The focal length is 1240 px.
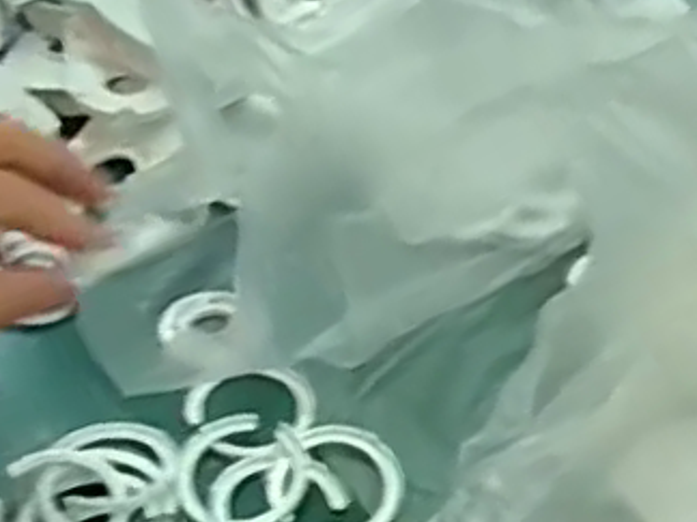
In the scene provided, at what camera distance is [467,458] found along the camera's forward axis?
1.484ft

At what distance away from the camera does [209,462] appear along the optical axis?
49.6 centimetres

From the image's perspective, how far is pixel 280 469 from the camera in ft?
1.616

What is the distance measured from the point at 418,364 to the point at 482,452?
0.095 metres

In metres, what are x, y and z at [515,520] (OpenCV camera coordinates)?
(0.060, 0.093, 0.446)

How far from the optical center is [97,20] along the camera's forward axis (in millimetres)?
635

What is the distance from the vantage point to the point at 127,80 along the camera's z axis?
0.628 meters

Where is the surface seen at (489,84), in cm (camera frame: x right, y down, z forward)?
(6.3, -7.9, 55.5)

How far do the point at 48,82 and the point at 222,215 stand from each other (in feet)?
0.417

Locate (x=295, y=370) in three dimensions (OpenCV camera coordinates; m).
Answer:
(-0.022, 0.046, 0.526)

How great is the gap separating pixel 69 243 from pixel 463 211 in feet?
0.734

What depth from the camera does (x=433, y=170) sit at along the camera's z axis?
1.851 ft

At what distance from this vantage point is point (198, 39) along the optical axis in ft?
1.623

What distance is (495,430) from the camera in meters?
0.450

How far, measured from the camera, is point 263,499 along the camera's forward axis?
1.575 ft

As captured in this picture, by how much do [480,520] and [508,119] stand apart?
19.8cm
